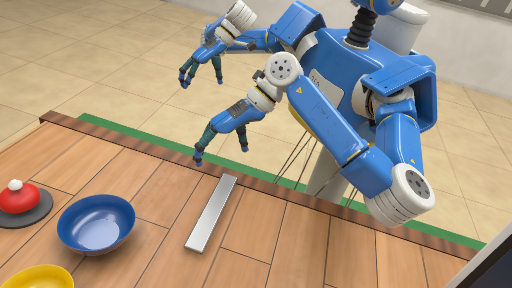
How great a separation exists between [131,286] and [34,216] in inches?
11.27

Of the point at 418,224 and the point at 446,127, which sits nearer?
the point at 418,224

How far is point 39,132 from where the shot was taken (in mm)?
991

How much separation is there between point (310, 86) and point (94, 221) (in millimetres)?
585

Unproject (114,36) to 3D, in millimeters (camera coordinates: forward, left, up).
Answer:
(3487, 1492, 1134)

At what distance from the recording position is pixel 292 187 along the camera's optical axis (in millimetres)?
2160

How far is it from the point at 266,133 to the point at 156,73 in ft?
3.999

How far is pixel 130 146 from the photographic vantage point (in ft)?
3.321

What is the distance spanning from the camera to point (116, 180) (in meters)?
0.901

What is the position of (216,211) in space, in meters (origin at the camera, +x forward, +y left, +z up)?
(0.863, 0.103, -0.176)

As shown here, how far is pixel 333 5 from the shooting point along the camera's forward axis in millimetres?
4207

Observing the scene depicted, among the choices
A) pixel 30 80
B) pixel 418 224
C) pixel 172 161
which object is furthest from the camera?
pixel 30 80

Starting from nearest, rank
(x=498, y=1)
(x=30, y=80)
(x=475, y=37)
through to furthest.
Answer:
(x=30, y=80) → (x=498, y=1) → (x=475, y=37)

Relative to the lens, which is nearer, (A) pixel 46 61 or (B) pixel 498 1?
(A) pixel 46 61

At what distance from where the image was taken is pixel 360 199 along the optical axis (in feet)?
7.244

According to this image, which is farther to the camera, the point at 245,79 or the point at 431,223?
the point at 245,79

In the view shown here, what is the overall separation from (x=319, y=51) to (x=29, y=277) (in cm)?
92.2

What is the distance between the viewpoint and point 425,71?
2.562 feet

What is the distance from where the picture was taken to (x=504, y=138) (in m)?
3.363

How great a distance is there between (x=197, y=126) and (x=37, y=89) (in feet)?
4.032

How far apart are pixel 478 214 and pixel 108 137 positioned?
2456mm

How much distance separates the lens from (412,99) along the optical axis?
2.612 ft

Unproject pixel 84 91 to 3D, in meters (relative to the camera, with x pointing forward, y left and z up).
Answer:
(2.580, 1.338, 0.410)
